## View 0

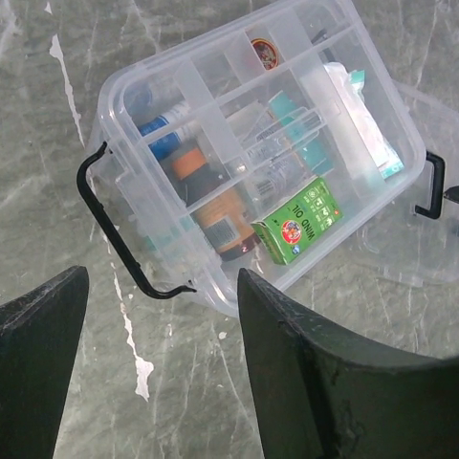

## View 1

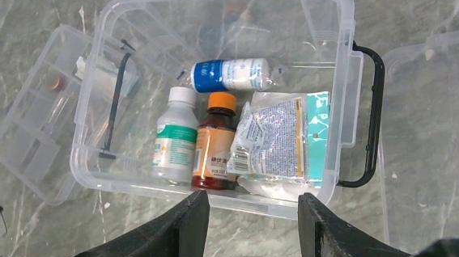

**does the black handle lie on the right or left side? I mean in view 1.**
right

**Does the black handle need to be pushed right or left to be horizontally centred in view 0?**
right

